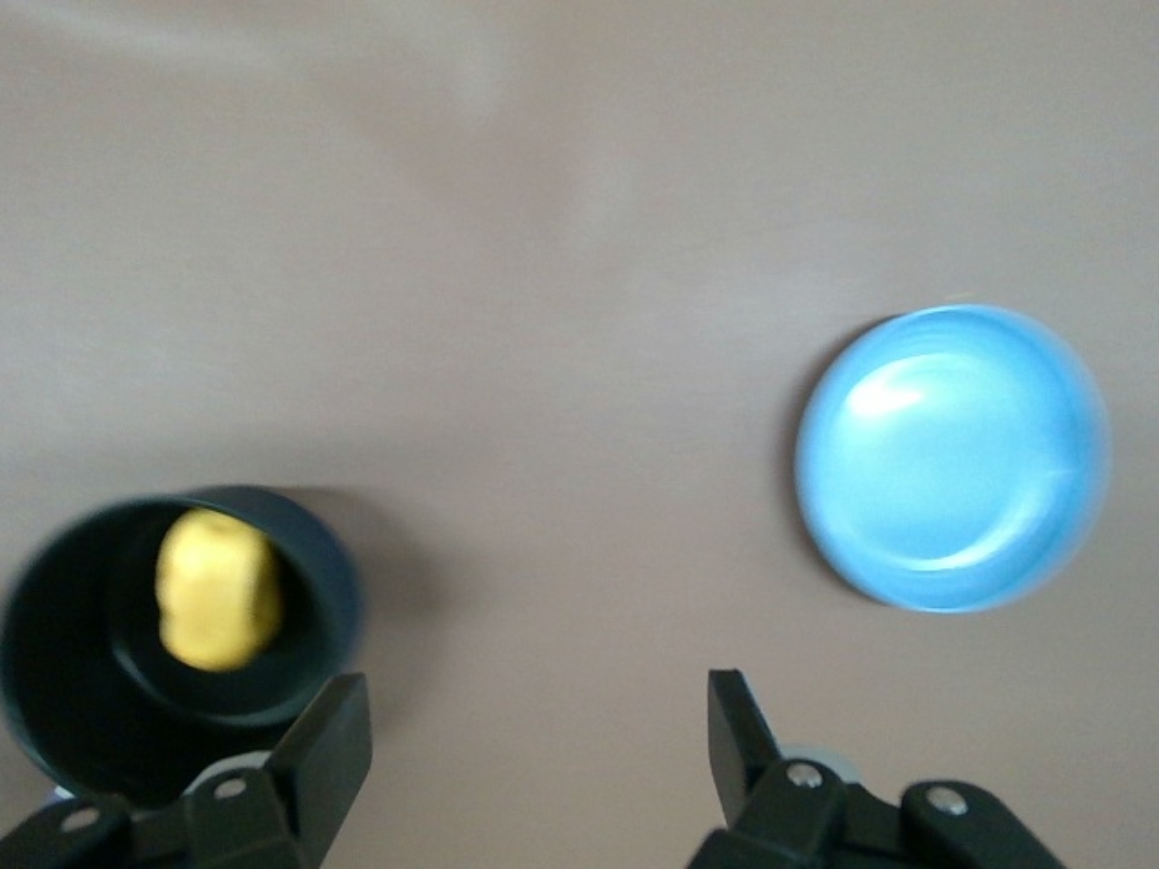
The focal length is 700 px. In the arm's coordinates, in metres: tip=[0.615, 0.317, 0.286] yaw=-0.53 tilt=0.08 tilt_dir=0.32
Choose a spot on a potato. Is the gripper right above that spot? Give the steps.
Potato: pixel (216, 587)
Where the gripper would land: (539, 507)
Offset right in the picture ≈ -0.177 m
Offset up in the picture ≈ -0.032 m
Picture right, in the arm's axes = (cos(yaw), sin(yaw)) = (cos(-0.53), sin(-0.53)) = (0.863, -0.506)
Picture up, in the arm's axes = (-sin(yaw), cos(yaw)) = (0.506, 0.863)
Move = offset right · picture right + offset up · picture up = -0.177 · (0.863, -0.506) + (-0.032) · (0.506, 0.863) = (-0.169, 0.062) m
New position = tip + move = (0.615, 0.317) + (-0.169, 0.062) = (0.446, 0.379) m
Distance to move = √((-0.169)² + 0.062²) = 0.180 m
Lined up (within 0.02 m)? 0.180 ≥ 0.02, so no
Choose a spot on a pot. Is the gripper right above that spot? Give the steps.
Pot: pixel (73, 723)
Where the gripper would land: (539, 507)
Offset right in the picture ≈ -0.254 m
Offset up in the picture ≈ -0.103 m
Picture right, in the arm's axes = (cos(yaw), sin(yaw)) = (cos(-0.53), sin(-0.53)) = (0.863, -0.506)
Picture up, in the arm's axes = (-sin(yaw), cos(yaw)) = (0.506, 0.863)
Move = offset right · picture right + offset up · picture up = -0.254 · (0.863, -0.506) + (-0.103) · (0.506, 0.863) = (-0.271, 0.040) m
New position = tip + move = (0.615, 0.317) + (-0.271, 0.040) = (0.344, 0.357) m
Distance to move = √((-0.271)² + 0.040²) = 0.274 m
Lined up (within 0.02 m)? 0.274 ≥ 0.02, so no
